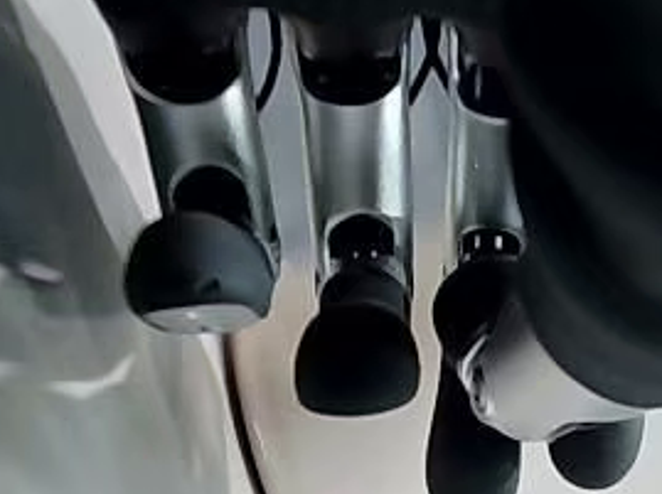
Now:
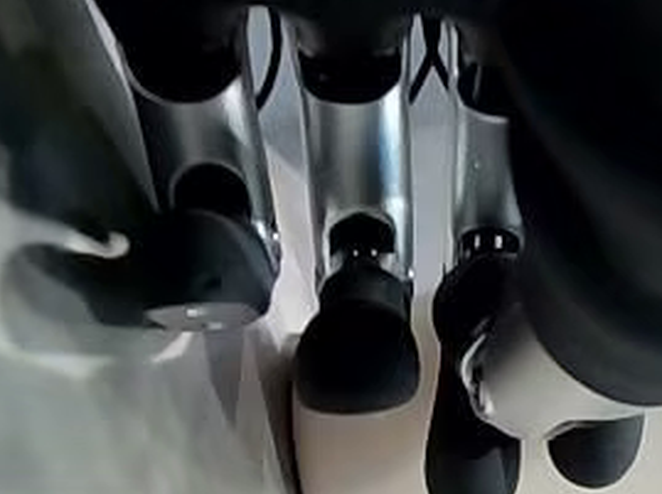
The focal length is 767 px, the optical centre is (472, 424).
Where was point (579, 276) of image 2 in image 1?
on the gripper
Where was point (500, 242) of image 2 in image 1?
on the gripper
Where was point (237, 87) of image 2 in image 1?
on the gripper
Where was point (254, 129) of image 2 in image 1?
on the gripper
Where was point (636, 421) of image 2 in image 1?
on the gripper
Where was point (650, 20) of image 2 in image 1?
on the gripper
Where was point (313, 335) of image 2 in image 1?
on the gripper
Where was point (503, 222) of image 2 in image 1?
on the gripper
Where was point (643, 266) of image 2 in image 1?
on the gripper
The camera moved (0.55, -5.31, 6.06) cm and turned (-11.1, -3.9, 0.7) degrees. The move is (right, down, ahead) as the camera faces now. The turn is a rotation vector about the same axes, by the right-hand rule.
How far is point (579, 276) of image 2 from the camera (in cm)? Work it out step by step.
Same point in image 1: it moves with the camera, so can't triangulate
Depth ≈ 7.6 cm
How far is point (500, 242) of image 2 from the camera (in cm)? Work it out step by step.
Same point in image 1: it moves with the camera, so can't triangulate
Depth ≈ 13.1 cm
